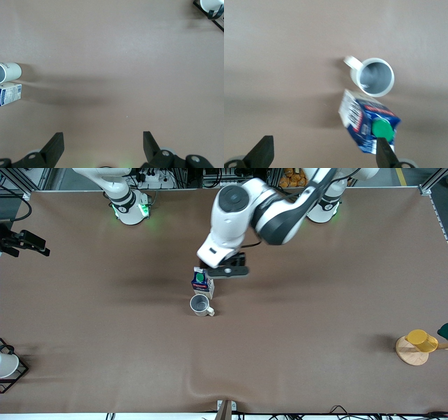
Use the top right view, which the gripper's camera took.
Out of the surface at <430, 101> and the milk @ <368, 125>, which is closer in? Tell me briefly.
Answer:
The milk @ <368, 125> is closest.
What is the true 3D distance from the milk @ <368, 125> to the cup @ <373, 76>? Tell me briefly.
Answer:
approx 230 mm
I'd like the distance from the camera to the cup @ <373, 76>. Tell me briefly.
Answer:
I'd estimate 474 mm.
how far apart the surface at <317, 6> and the surface at <430, 101>
Tell me briefly.
Answer:
The distance is about 411 mm.
what is distance of the surface at <439, 62> to the camera
Tell me briefly.
Answer:
About 491 mm.
